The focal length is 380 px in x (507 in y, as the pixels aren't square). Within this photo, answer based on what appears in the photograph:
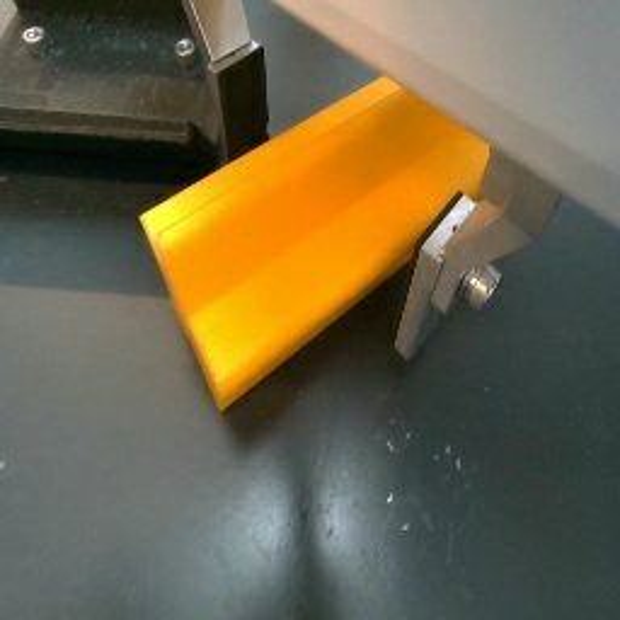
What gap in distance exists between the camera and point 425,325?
0.438ft

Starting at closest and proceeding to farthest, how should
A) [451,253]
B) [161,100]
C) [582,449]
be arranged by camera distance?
[451,253] < [582,449] < [161,100]

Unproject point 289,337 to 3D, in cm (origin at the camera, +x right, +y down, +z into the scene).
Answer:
(-0.4, 0.7, 12.0)

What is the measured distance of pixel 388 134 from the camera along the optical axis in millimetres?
147

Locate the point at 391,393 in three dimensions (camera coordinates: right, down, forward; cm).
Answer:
(3.1, 2.2, 13.3)

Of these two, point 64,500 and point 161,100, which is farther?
point 161,100

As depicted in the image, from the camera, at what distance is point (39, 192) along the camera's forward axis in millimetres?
163

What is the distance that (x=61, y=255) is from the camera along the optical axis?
15.1cm

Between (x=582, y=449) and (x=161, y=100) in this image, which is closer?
(x=582, y=449)

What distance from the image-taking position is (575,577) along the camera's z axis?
0.113 meters

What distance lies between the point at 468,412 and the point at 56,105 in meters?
0.203

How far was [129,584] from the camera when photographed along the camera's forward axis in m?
0.108

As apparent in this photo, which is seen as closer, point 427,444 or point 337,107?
point 427,444

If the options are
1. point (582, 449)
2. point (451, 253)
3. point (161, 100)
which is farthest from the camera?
point (161, 100)

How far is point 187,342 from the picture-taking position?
0.453 ft

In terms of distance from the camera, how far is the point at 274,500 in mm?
118

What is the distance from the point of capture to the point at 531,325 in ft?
0.479

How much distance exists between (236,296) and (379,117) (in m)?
0.080

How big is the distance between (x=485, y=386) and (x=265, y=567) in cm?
8.9

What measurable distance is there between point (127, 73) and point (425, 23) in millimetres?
171

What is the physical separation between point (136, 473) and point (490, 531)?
0.112 m

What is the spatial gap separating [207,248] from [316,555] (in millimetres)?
79

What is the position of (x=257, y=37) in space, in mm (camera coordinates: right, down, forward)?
(-25, -115, 212)
